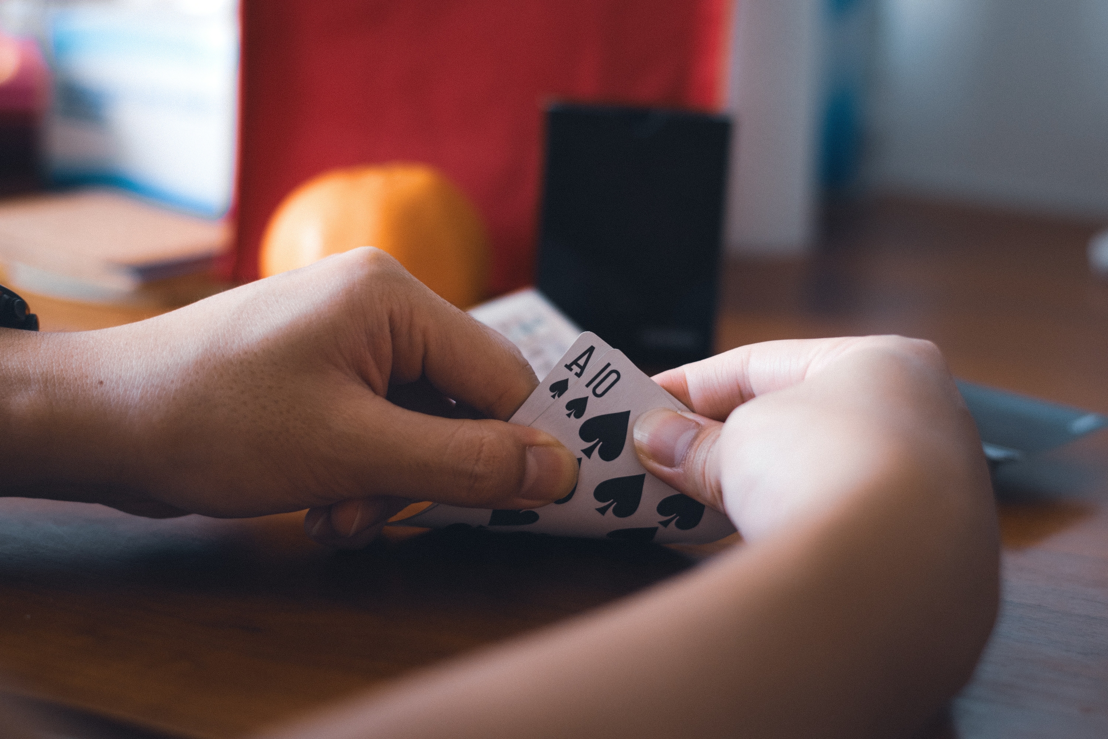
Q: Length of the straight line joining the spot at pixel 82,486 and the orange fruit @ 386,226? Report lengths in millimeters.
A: Around 173 mm, point to point.
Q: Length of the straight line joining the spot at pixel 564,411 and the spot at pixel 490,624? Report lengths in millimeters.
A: Around 45 mm, point to point.
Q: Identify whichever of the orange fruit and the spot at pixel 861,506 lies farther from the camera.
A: The orange fruit, it's more distant.
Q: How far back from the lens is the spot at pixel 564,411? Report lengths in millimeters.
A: About 223 mm.
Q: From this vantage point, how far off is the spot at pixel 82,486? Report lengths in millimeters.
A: Estimated at 213 mm.
